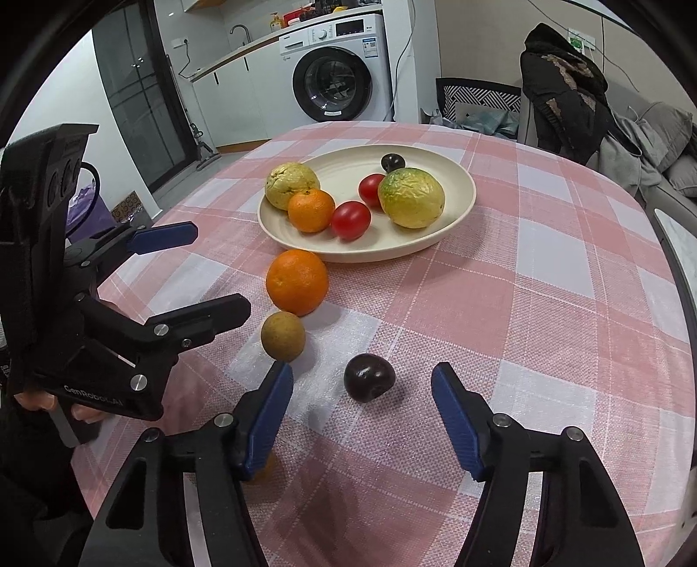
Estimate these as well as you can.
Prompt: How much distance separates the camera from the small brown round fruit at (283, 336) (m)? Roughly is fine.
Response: 0.14 metres.

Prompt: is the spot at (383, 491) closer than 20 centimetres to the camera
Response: Yes.

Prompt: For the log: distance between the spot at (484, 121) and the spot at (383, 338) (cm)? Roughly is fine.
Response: 204 centimetres.

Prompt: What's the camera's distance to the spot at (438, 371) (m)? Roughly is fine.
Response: 0.10 metres.

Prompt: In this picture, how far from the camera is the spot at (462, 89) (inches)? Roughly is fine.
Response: 55 inches.

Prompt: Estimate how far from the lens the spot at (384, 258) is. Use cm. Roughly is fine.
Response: 18 centimetres.

